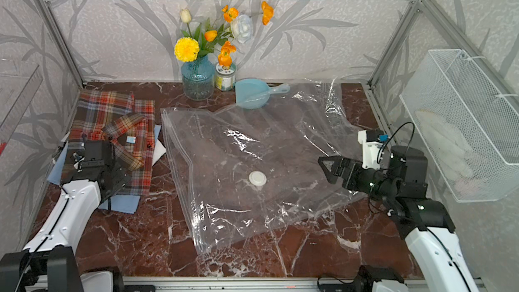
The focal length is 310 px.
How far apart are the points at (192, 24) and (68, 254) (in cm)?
82.5
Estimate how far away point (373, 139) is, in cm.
68.9
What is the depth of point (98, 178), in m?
0.617
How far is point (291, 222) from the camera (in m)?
0.881
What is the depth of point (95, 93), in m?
0.959
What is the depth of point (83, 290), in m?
0.457
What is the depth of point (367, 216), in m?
0.891
